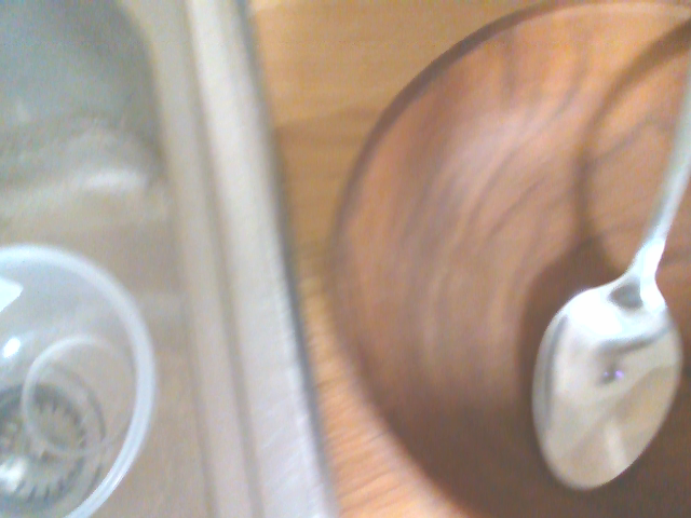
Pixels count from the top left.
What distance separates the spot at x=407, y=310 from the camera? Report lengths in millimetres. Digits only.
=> 233
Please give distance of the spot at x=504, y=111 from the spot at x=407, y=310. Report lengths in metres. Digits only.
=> 0.078
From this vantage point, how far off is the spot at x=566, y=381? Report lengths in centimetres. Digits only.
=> 22.9
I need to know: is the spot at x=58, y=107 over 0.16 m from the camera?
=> Yes
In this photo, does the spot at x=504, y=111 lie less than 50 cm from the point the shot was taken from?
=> Yes
